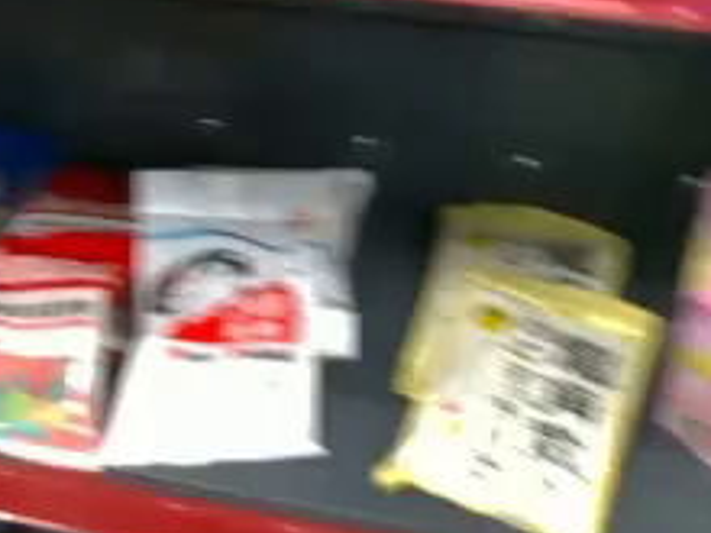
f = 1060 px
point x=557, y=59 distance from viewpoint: 74 cm
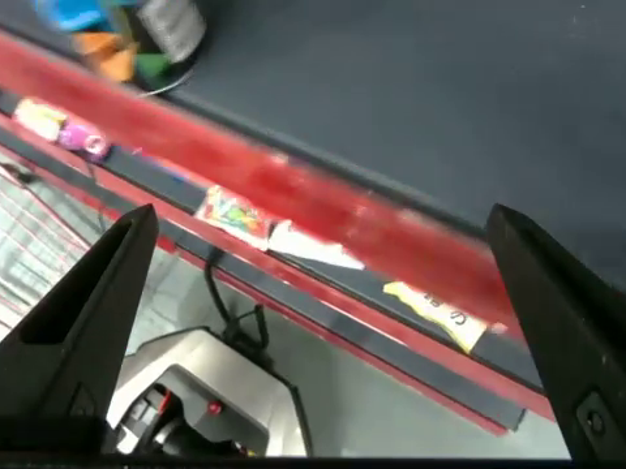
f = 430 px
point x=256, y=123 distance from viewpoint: 21 cm
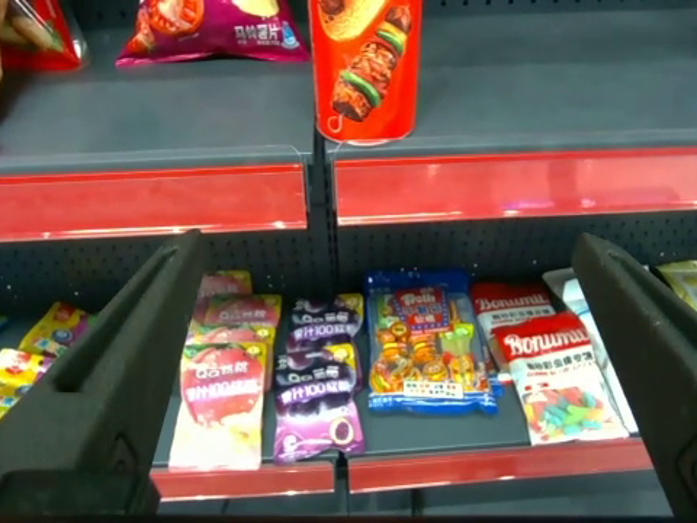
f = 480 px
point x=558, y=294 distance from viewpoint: 71 cm
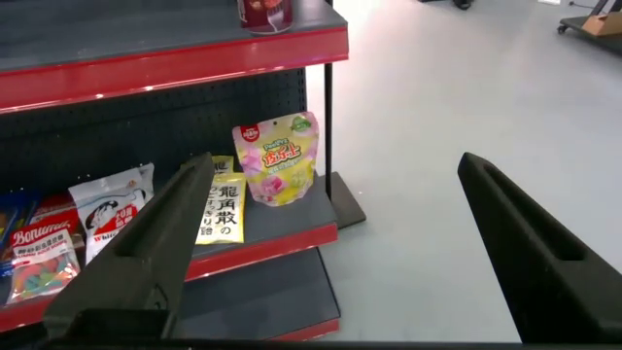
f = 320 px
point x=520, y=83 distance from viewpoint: 207 cm
